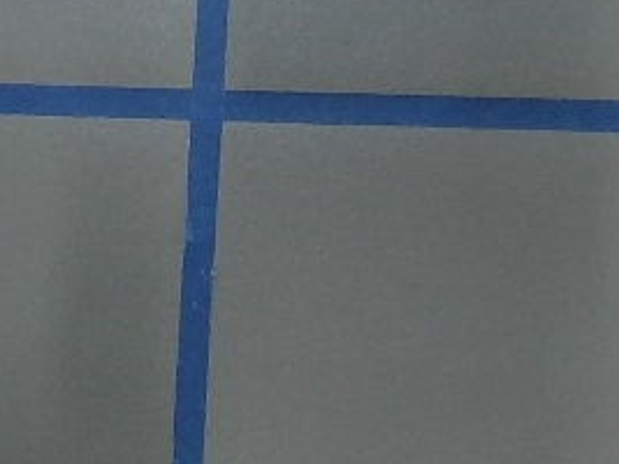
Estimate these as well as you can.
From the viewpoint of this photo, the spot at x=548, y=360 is 13.2 inches away.
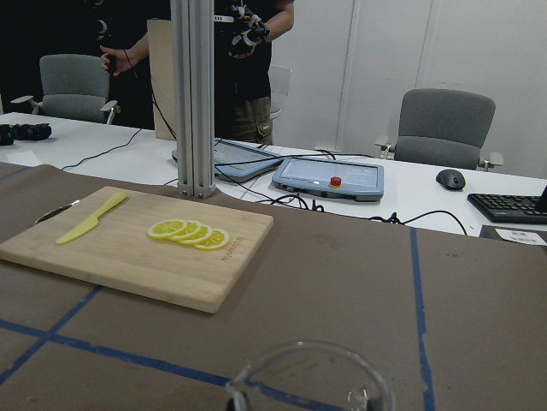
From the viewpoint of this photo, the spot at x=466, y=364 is 16.5 inches away.
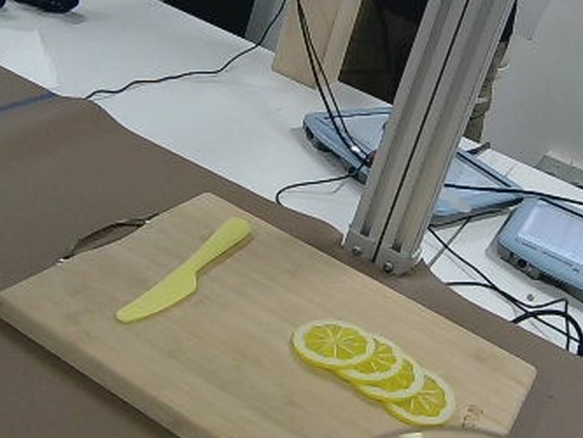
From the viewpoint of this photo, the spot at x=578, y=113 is 97.7 inches away.
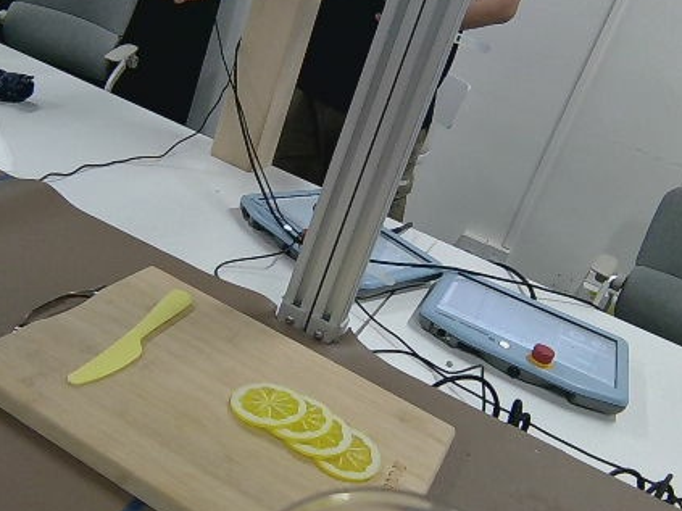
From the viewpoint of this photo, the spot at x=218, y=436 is 21.3 inches away.
